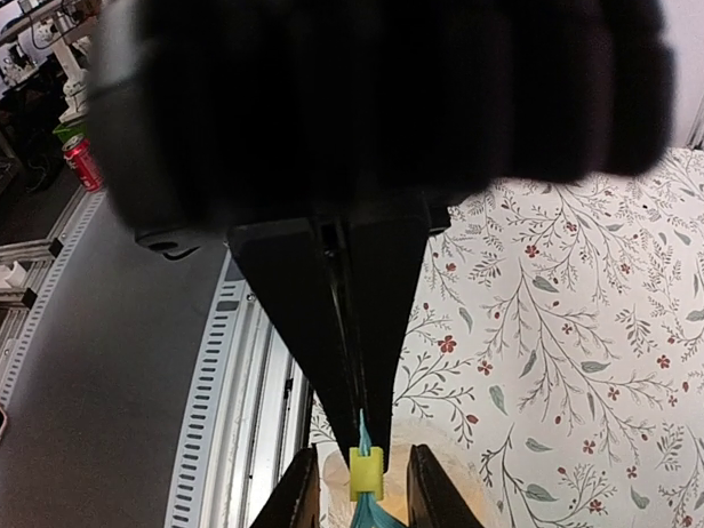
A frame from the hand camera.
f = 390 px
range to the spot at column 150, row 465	335 mm.
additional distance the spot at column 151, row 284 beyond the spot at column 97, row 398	102 mm.
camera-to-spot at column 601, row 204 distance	465 mm.
